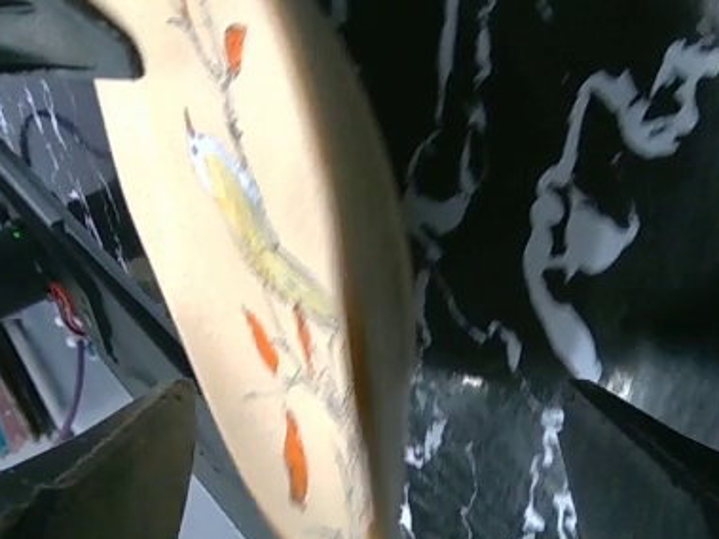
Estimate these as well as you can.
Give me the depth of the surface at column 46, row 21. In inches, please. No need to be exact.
9in
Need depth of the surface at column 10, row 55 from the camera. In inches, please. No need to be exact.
10in
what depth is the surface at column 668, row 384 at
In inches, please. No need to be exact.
6in
